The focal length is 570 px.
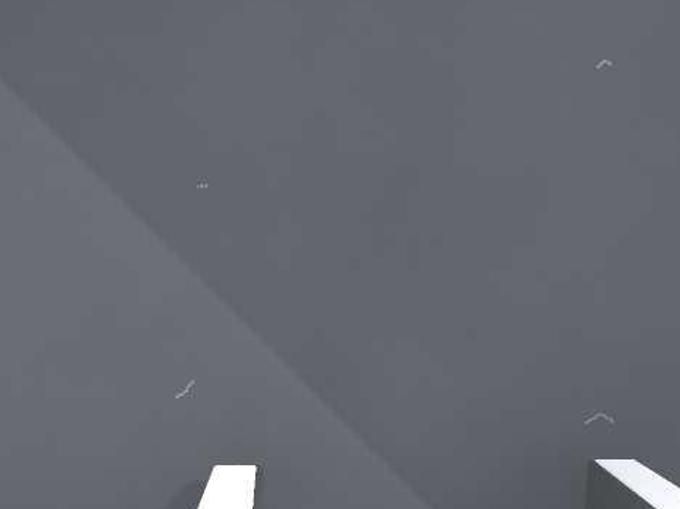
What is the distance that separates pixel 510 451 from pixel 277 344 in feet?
0.198

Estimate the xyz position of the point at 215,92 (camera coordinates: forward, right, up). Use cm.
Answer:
(12.6, -2.7, 3.5)

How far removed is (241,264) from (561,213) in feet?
0.240

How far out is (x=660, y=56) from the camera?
0.447ft

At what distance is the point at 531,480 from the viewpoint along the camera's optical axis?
0.455 ft

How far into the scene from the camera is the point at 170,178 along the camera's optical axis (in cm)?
12.5

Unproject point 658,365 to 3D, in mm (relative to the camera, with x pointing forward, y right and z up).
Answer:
(140, 74, -26)

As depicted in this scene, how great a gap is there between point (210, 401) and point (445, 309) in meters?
0.058

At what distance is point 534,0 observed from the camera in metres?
0.132

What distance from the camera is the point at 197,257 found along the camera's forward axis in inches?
5.00

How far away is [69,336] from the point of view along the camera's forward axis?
12.5 centimetres

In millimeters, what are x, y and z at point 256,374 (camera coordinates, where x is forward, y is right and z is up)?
(130, -19, -28)

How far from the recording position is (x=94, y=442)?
0.415 ft

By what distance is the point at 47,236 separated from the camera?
0.123m

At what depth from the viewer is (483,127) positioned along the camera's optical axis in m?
0.133
